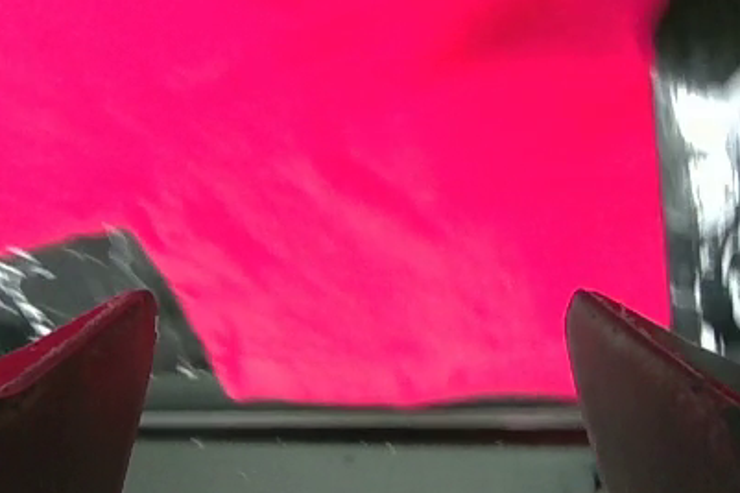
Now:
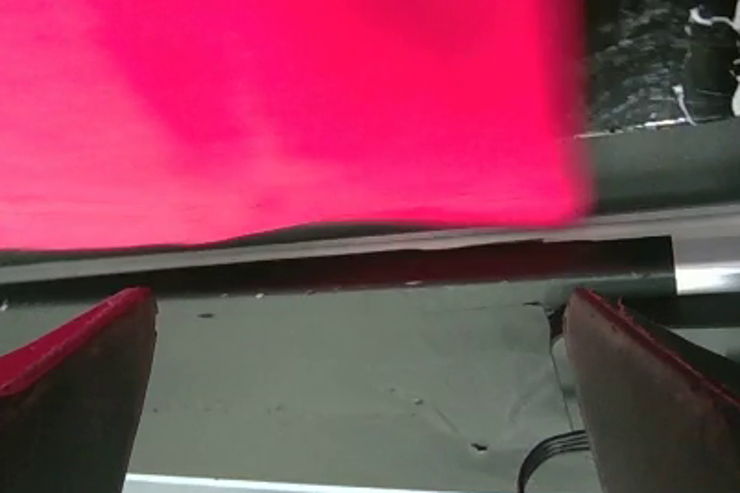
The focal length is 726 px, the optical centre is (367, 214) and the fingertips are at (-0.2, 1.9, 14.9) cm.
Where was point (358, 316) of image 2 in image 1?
[456, 468]
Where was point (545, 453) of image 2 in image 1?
out of view
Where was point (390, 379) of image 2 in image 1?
out of view
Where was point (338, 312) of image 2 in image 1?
[441, 465]
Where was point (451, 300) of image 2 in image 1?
[524, 459]
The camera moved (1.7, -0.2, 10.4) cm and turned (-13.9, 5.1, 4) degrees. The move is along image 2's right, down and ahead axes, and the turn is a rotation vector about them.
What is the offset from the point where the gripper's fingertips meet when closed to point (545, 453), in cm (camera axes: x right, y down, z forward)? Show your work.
Same point in image 1: out of view, so can't triangulate
Depth: about 23.4 cm
Right of the camera = (x - centre x) * depth / focal length = (545 - 367) * 23.4 / 726 = 5.7 cm
Down from the camera = (y - centre y) * depth / focal length = (453 - 214) * 23.4 / 726 = 7.7 cm
Offset = (right, down, depth) - fingertips = (5.7, 7.7, 23.4) - (-0.2, 1.9, 14.9) = (5.9, 5.8, 8.5) cm
Is that point where the fingertips would close? no
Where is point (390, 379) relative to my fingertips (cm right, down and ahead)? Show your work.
Same point in image 1: out of view, so can't triangulate
Depth: about 23.4 cm
Right of the camera = (x - centre x) * depth / focal length = (390 - 367) * 23.4 / 726 = 0.7 cm
Down from the camera = (y - centre y) * depth / focal length = (379 - 214) * 23.4 / 726 = 5.3 cm
Offset = (right, down, depth) - fingertips = (0.7, 5.3, 23.4) - (-0.2, 1.9, 14.9) = (0.9, 3.4, 8.5) cm
Is that point where the fingertips would close? no
